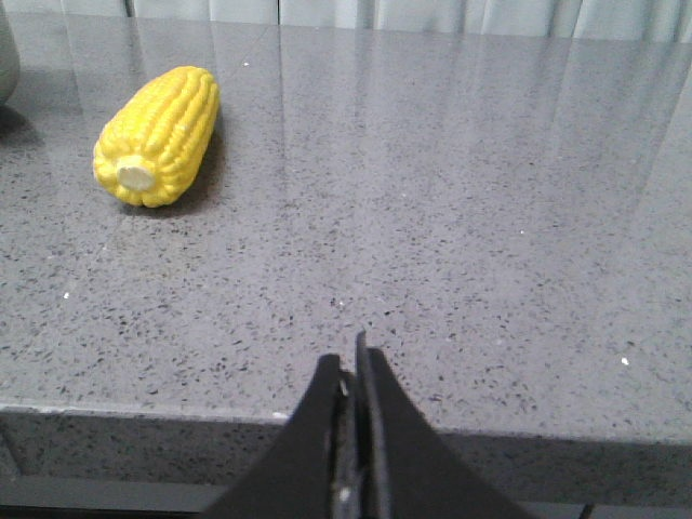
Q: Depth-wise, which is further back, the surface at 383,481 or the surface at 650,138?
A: surface at 650,138
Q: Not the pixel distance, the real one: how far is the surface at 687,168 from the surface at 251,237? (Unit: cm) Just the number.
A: 29.9
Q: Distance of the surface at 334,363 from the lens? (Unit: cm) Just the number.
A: 10.6
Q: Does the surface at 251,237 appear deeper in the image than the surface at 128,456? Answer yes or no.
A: yes
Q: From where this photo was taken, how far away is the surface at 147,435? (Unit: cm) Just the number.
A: 17.8
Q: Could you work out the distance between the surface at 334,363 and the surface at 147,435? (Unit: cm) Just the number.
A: 10.3
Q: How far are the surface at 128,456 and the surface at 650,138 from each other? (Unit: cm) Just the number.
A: 40.9
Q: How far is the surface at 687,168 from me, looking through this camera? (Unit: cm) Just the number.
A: 36.4
